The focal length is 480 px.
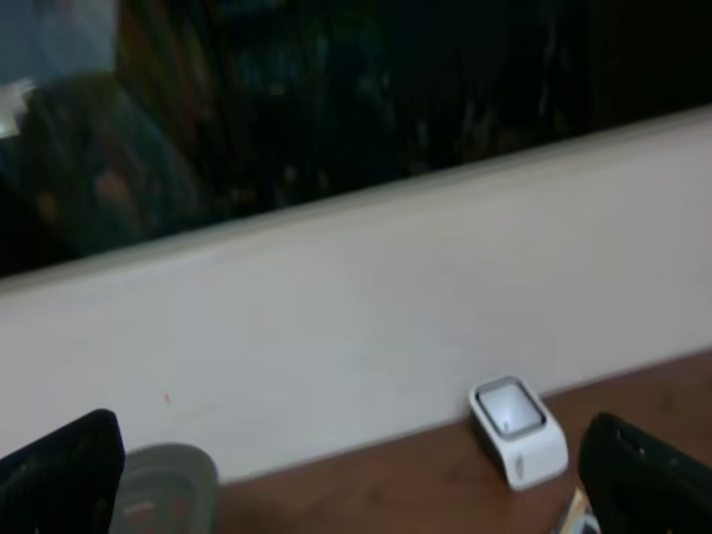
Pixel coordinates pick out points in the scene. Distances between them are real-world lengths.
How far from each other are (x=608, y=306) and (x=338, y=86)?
20.43 inches

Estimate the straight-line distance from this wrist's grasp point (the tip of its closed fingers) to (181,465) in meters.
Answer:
0.335

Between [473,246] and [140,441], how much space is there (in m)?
0.555

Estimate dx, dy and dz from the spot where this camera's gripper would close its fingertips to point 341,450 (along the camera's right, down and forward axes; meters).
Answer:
(-0.020, 0.253, 0.656)

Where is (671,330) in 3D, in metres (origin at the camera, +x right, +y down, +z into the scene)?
(0.508, 0.102, 0.778)

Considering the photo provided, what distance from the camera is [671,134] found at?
26.19 inches

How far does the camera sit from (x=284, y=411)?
0.714 metres

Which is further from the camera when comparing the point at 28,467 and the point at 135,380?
the point at 135,380

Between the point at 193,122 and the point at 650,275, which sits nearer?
the point at 193,122

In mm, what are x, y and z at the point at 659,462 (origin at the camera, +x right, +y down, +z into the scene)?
(46, 29, 73)

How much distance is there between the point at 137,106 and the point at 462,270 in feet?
1.557

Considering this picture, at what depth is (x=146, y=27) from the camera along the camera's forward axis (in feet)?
1.830

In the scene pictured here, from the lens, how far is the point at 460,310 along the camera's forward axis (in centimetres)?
70.4

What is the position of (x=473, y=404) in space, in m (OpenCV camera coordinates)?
(0.163, 0.190, 0.668)

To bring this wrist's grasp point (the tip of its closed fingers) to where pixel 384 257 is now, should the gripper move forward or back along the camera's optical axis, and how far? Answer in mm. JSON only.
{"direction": "forward", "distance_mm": 563}

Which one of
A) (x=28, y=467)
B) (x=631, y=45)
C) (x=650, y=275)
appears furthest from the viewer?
(x=650, y=275)

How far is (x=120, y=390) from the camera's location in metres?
0.661

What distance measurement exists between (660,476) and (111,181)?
2.159 ft

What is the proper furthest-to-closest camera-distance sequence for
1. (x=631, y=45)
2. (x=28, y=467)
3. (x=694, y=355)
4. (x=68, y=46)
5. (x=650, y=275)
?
(x=694, y=355)
(x=650, y=275)
(x=631, y=45)
(x=68, y=46)
(x=28, y=467)

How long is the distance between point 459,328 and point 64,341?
1.787ft

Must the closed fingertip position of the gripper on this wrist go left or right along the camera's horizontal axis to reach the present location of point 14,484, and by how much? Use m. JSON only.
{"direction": "left", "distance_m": 0.047}

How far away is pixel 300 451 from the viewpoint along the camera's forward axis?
2.434 ft

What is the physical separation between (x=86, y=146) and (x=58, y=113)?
0.047m

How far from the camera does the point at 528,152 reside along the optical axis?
26.67 inches

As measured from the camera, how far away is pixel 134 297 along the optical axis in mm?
623

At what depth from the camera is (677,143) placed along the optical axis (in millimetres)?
670

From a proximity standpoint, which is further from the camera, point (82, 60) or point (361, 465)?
point (361, 465)
